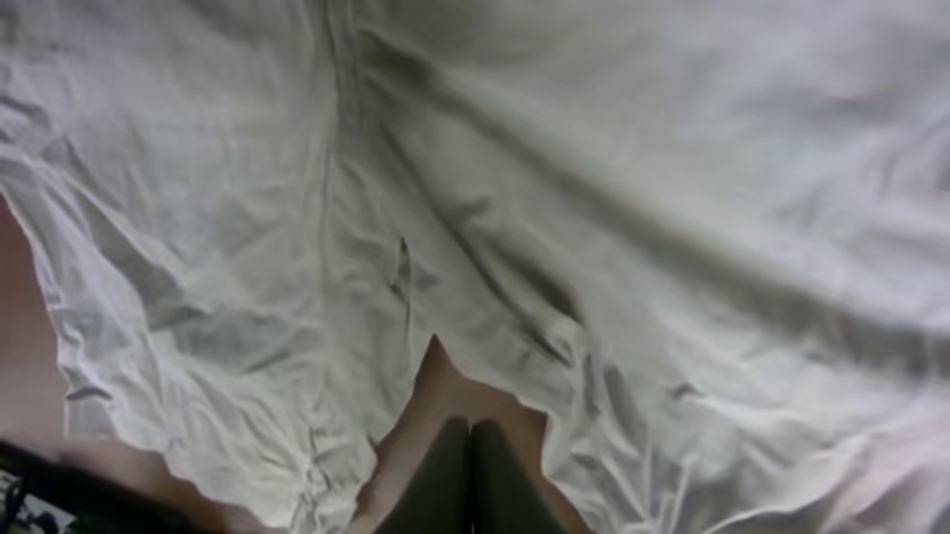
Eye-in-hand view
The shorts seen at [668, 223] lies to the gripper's right.
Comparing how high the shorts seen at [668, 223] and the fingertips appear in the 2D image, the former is higher.
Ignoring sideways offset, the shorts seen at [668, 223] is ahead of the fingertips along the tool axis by 3.7 in.
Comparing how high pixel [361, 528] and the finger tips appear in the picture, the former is lower.
